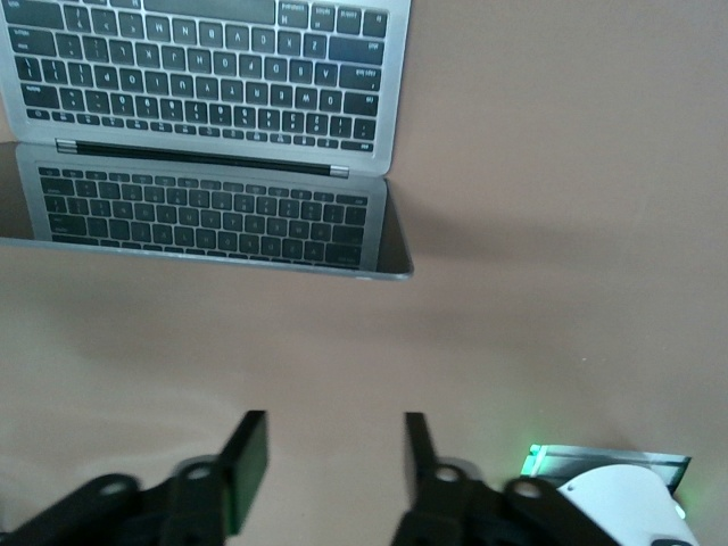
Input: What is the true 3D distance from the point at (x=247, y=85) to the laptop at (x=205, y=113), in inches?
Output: Looks like 1.6 inches.
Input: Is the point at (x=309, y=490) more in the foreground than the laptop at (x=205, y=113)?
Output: No.
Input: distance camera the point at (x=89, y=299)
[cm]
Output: 41.9 centimeters from the camera.
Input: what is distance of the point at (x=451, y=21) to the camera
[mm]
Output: Estimated at 327 millimeters.
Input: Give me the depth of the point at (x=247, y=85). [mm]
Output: It's 338 millimeters away.
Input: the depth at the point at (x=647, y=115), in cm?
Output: Depth: 35.8 centimeters.
